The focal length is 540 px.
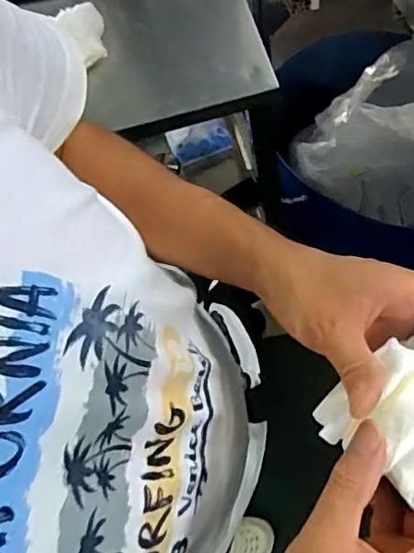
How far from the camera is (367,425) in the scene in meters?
0.313

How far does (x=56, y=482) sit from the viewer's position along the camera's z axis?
275mm

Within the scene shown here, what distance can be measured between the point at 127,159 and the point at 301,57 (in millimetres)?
986

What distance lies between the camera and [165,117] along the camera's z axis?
2.490ft

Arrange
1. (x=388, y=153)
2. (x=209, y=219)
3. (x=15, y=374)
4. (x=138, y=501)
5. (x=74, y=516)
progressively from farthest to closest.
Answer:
1. (x=388, y=153)
2. (x=209, y=219)
3. (x=138, y=501)
4. (x=74, y=516)
5. (x=15, y=374)

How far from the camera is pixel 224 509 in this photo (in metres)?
0.437

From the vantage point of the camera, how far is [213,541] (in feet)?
1.436

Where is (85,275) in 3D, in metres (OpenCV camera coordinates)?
(-0.054, -0.004, 0.288)

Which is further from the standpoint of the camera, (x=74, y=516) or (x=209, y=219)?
(x=209, y=219)

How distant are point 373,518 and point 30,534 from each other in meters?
0.206

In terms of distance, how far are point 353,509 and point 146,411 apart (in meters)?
0.123

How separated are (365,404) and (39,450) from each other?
158 millimetres

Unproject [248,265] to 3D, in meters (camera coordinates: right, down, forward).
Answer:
(0.033, -0.011, 0.386)

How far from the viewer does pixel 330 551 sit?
303 mm

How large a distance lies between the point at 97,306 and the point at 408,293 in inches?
7.40

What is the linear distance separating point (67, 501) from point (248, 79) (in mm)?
600

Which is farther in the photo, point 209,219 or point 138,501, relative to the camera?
point 209,219

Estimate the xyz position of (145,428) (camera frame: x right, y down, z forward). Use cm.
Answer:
(-2.7, 7.7, 32.8)

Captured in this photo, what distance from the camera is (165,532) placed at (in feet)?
1.139

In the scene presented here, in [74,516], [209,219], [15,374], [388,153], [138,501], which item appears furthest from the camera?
[388,153]

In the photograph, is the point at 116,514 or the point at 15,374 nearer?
the point at 15,374

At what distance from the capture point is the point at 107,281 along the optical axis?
0.300 metres

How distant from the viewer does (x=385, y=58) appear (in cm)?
104.3
